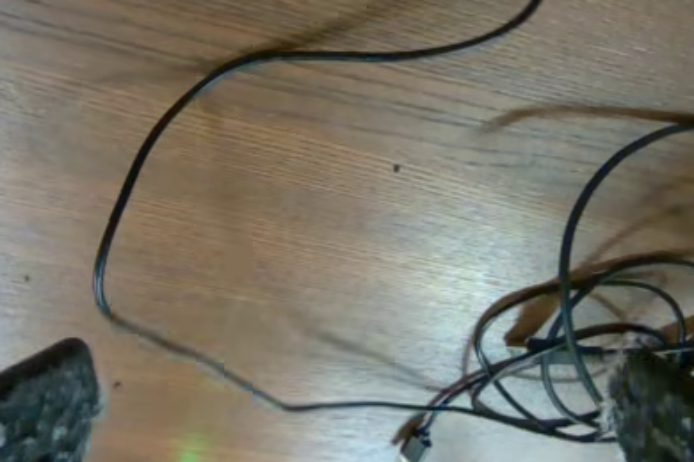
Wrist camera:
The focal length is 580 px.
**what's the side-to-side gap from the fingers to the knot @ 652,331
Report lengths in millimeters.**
right: 157 millimeters

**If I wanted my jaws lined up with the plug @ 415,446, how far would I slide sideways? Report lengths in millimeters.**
right: 29 millimeters

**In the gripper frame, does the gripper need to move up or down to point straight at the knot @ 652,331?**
down

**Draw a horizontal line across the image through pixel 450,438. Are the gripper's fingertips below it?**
no

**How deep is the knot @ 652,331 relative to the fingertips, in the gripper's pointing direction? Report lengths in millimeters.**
approximately 176 millimeters

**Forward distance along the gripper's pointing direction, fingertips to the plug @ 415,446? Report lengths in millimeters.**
approximately 165 millimeters

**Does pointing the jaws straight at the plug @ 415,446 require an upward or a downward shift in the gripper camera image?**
down

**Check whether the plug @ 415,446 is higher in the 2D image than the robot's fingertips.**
no

